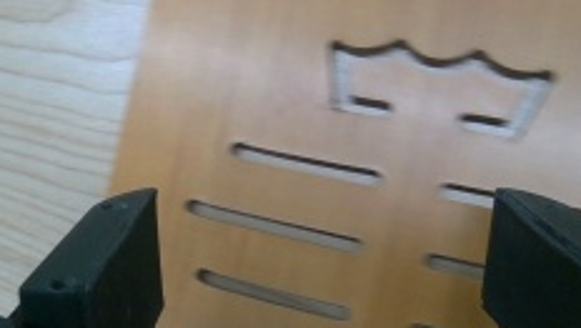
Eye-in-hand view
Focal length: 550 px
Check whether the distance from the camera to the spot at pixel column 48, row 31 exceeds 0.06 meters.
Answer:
yep
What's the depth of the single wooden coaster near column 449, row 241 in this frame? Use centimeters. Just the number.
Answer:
11.7
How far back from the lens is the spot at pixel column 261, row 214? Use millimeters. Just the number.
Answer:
127
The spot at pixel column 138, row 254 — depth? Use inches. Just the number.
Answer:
3.3
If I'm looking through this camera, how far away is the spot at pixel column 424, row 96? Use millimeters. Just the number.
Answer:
122
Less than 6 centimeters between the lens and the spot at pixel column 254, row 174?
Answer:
nope
